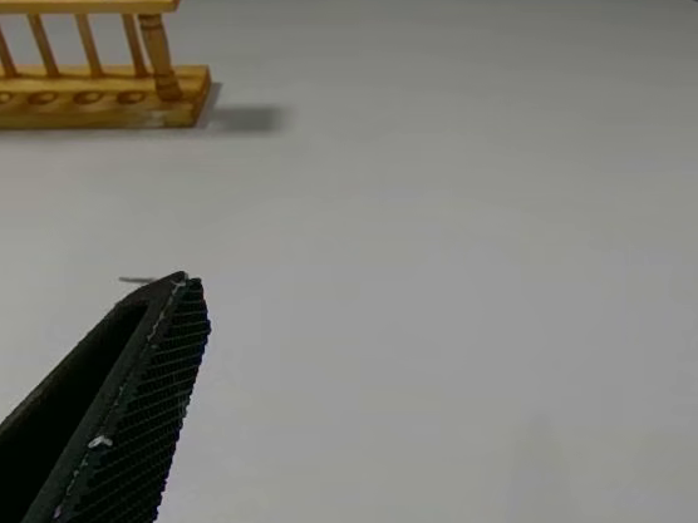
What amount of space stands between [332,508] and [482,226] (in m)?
0.23

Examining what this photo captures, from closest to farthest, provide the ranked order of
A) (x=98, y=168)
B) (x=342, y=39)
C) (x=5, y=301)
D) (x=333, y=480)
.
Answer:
(x=333, y=480) < (x=5, y=301) < (x=98, y=168) < (x=342, y=39)

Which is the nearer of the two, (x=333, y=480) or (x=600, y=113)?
(x=333, y=480)

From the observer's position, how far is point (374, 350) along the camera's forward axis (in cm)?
39.6

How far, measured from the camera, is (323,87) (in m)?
0.66

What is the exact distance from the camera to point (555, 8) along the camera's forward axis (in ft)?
2.59

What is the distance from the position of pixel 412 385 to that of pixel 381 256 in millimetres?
108

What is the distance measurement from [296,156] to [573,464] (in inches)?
12.02

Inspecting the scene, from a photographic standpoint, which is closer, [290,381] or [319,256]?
[290,381]

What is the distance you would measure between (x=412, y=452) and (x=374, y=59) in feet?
1.43

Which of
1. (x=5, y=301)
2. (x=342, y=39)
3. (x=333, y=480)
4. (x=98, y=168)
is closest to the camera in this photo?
(x=333, y=480)

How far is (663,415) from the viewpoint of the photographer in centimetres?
36.3

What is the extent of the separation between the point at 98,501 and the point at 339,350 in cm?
31.3

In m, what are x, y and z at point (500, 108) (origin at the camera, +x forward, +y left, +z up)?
(0.622, -0.116, 0.116)

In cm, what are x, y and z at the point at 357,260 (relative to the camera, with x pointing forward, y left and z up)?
(46.1, -0.6, 0.0)

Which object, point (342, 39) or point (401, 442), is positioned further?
point (342, 39)

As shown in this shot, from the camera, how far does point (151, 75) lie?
611 millimetres

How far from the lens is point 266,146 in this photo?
0.57m

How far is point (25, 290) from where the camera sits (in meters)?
0.42

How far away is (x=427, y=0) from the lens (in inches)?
31.45

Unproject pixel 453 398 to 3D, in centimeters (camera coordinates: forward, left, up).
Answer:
(36.9, -4.8, -6.3)

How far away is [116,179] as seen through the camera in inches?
21.06

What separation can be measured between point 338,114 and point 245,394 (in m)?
0.30
